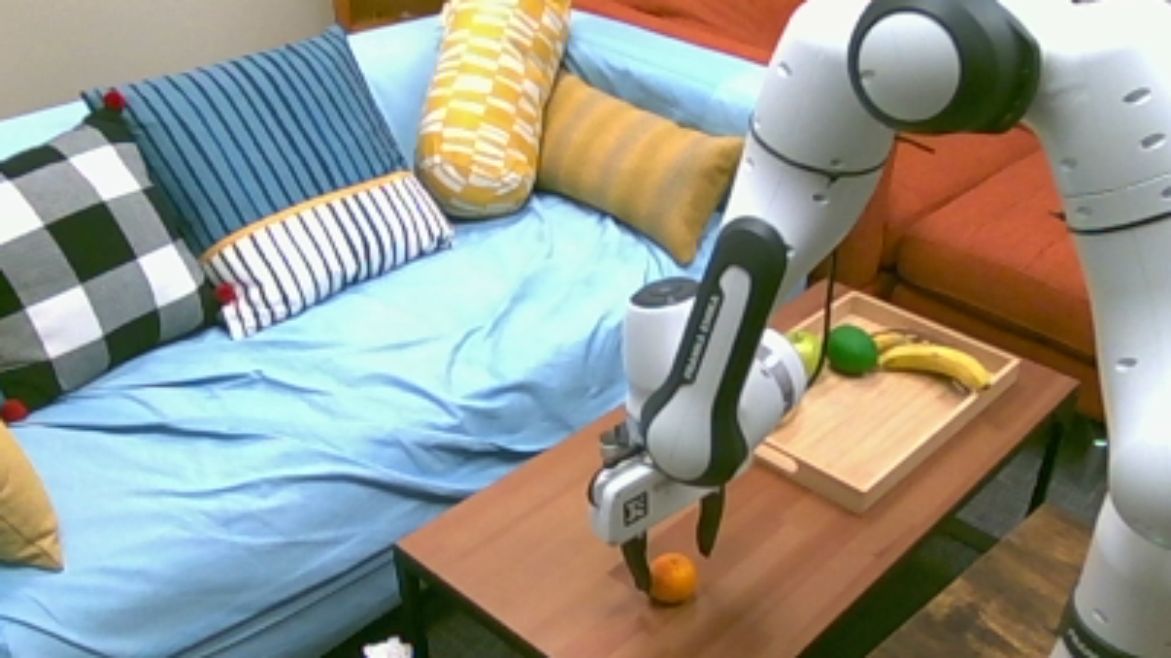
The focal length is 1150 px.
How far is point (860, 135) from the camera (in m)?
0.853
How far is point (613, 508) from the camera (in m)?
1.127
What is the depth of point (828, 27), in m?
0.825
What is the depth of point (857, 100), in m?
0.837
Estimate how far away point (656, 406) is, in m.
0.997
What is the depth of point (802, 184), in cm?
88.0
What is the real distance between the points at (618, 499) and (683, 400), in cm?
19.0
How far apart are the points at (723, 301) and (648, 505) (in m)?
0.307
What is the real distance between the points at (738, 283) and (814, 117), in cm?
13.9
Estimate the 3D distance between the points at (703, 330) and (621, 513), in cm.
27.0
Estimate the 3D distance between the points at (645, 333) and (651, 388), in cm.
5.7
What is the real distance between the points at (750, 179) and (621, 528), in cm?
39.8
